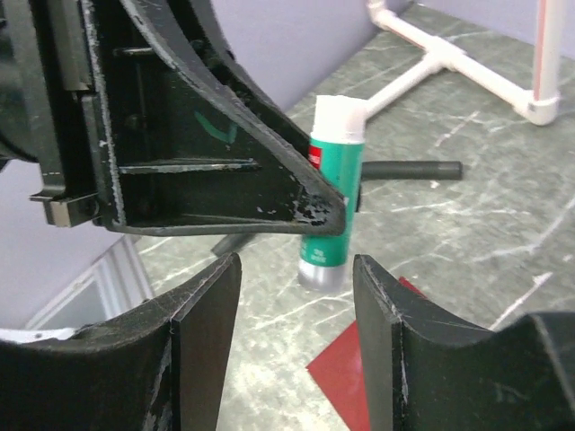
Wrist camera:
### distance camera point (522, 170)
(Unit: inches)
18.8 inches.

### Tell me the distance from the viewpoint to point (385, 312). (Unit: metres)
0.086 metres.

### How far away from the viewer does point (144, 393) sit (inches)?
2.6 inches.

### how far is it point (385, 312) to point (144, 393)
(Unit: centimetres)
5.1 centimetres.

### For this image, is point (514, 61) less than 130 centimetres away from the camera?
Yes.

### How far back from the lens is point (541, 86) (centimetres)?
44.2 centimetres.

